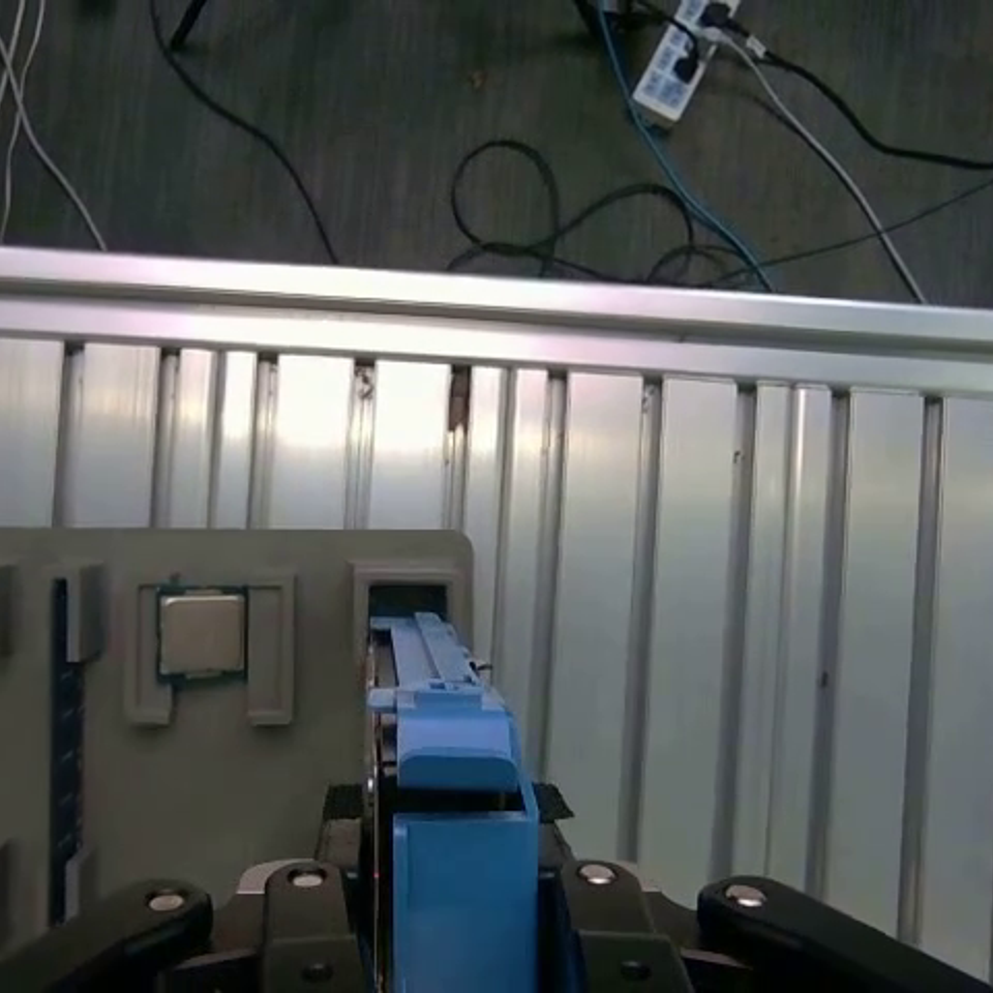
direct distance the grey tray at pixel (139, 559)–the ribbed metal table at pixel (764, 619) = 0.26 metres
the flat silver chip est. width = 0.03 metres
